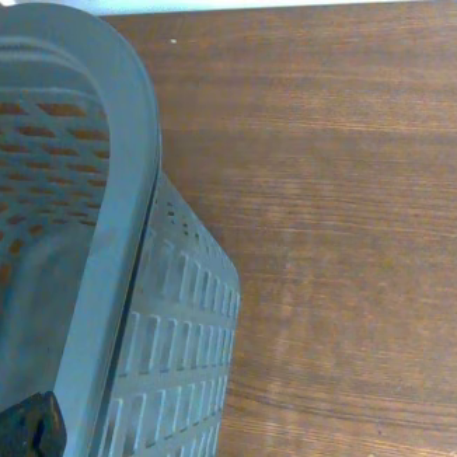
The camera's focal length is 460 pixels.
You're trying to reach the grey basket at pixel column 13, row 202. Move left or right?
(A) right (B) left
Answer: B
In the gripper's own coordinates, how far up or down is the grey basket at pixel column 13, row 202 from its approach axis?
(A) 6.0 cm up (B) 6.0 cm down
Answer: B
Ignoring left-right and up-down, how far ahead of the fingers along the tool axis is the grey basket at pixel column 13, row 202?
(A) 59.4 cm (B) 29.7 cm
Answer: B
